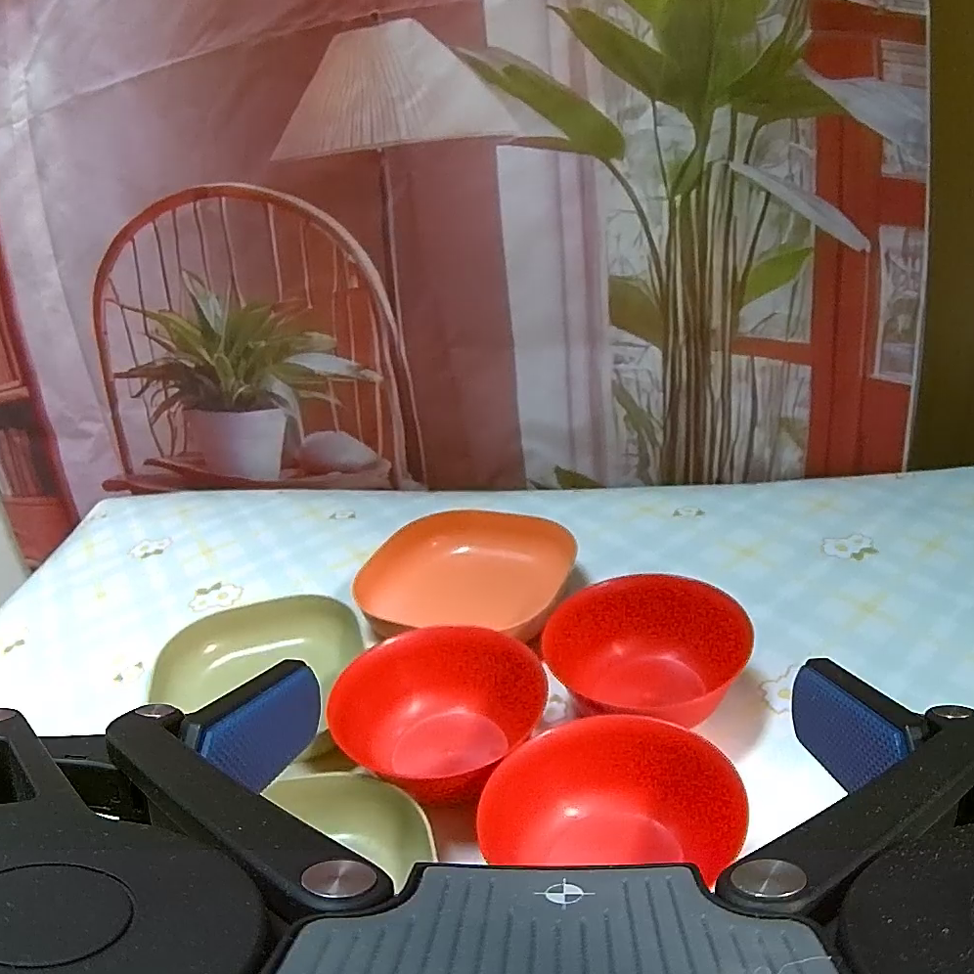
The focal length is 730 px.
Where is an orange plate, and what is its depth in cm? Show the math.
Pixel: (494, 570)
Edges: (359, 571), (567, 576)
Span in pixels = sqrt((567 - 359)**2 + (576 - 571)**2) = 208 px
Actual span ~ 14.8 cm
Depth = focal length * actual span / span in pixels = 730 * 14.8 / 208 = 51.9 cm
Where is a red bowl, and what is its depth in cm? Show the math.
Pixel: (657, 645)
Edges: (545, 629), (746, 661)
Span in pixels = sqrt((746 - 545)**2 + (661 - 629)**2) = 204 px
Actual span ~ 11.4 cm
Depth = focal length * actual span / span in pixels = 730 * 11.4 / 204 = 40.8 cm
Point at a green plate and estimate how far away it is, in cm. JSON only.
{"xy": [234, 645], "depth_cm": 46.8}
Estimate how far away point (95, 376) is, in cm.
76.8
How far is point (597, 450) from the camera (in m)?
0.729
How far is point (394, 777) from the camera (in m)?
0.322
